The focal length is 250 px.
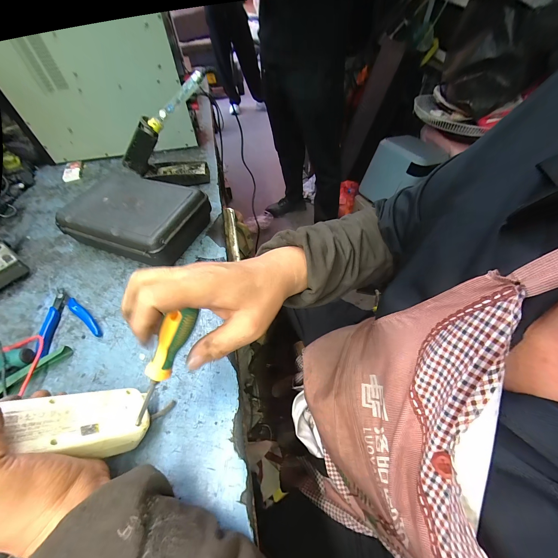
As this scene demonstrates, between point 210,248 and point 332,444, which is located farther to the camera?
point 210,248

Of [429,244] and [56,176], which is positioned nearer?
[429,244]

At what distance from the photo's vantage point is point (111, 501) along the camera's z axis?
0.183m

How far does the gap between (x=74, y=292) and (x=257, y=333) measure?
1.221 ft

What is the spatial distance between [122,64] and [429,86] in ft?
5.471

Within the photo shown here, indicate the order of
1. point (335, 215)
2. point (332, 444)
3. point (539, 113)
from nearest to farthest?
point (539, 113) < point (332, 444) < point (335, 215)

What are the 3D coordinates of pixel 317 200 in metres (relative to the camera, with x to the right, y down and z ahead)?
(0.244, -0.496, 1.585)

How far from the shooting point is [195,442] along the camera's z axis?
0.917 feet

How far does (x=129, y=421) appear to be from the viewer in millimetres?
259

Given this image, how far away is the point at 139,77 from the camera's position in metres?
0.592

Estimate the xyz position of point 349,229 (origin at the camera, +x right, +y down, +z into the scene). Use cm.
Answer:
(9.2, -6.5, 33.0)

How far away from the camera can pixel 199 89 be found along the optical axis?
3.528 ft

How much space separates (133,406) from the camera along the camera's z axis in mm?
276

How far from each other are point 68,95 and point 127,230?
472 millimetres

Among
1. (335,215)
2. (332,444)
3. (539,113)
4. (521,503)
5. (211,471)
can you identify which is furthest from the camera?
(335,215)

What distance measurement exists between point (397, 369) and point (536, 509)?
4.86 inches

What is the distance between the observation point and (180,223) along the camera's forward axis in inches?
16.64

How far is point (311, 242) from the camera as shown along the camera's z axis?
0.291 meters

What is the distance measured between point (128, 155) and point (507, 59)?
1447 millimetres

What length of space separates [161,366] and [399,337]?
0.779 ft

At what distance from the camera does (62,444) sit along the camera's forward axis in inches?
8.36

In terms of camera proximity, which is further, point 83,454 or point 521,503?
point 83,454

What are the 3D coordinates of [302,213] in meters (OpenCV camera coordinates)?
(0.182, -0.500, 1.925)
